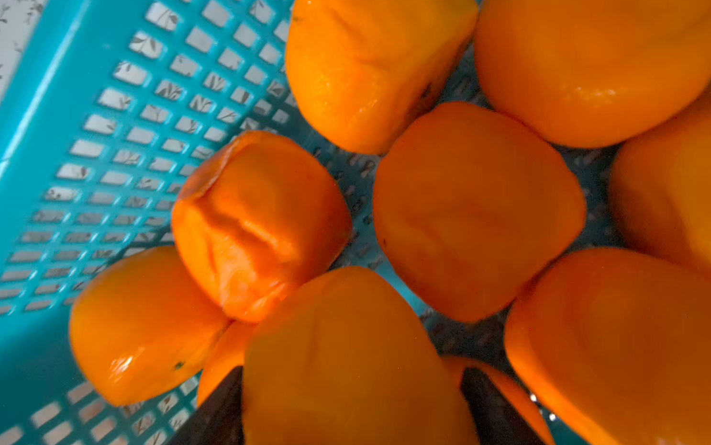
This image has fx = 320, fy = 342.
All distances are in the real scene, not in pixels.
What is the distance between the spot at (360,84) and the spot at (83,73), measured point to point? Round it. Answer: Approx. 3 inches.
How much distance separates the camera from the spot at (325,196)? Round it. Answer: Approx. 5 inches.
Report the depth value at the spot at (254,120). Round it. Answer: Approx. 6 inches.
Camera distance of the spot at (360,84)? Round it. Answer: Approx. 4 inches.
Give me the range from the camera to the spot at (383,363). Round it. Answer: Approx. 3 inches.
